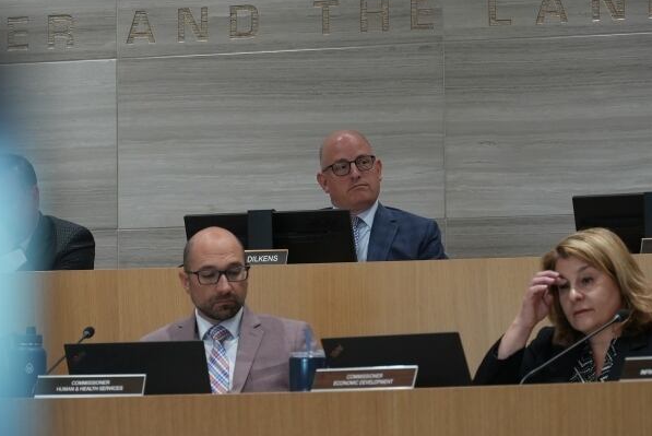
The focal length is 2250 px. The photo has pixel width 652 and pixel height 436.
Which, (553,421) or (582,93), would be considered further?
(582,93)

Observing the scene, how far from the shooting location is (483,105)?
11.6 meters

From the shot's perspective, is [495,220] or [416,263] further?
[495,220]

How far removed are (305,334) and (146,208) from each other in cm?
515

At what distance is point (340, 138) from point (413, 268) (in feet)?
5.70

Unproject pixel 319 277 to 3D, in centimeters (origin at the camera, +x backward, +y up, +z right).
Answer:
(-783, -20, -2)

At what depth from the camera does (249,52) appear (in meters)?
12.0

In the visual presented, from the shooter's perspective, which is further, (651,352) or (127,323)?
(127,323)

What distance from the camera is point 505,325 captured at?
7605 mm

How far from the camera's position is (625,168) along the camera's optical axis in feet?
37.4

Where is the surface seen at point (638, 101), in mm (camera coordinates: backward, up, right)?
(-11501, 595, 1590)

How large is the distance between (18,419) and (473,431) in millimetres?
3140

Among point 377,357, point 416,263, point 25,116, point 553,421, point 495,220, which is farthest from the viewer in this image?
point 495,220

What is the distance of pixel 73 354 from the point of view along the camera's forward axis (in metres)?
5.39

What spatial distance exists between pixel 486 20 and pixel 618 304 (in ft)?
18.1

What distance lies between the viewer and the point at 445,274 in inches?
303

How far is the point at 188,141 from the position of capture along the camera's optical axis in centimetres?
1206

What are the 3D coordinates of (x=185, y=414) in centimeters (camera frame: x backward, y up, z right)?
(-450, -39, -28)

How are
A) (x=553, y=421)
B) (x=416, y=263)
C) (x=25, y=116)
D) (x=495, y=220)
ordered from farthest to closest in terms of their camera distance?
(x=495, y=220) → (x=416, y=263) → (x=553, y=421) → (x=25, y=116)

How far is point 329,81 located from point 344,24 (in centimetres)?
31

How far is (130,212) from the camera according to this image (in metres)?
12.0

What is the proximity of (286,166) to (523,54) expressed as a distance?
1399 millimetres

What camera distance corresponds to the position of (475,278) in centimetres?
768
